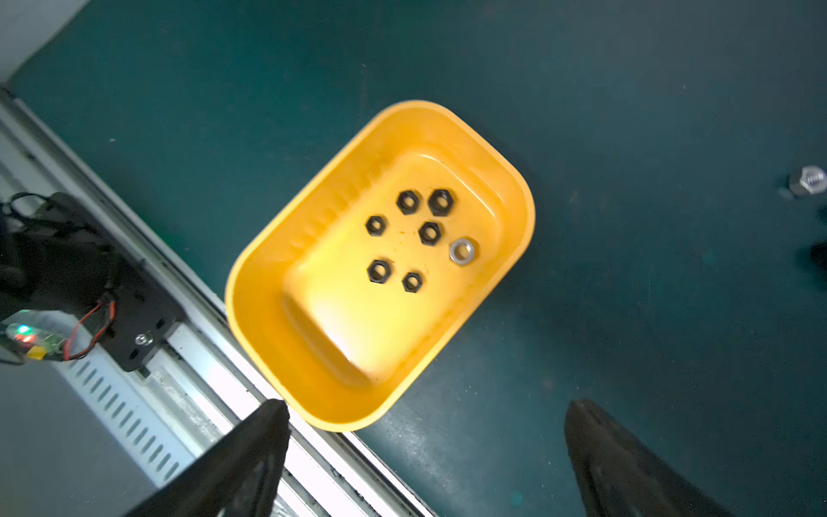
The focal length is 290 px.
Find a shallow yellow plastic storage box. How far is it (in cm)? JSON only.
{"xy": [340, 336], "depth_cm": 28.9}
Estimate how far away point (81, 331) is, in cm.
28.9
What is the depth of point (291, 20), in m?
0.365
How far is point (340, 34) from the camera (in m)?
0.359
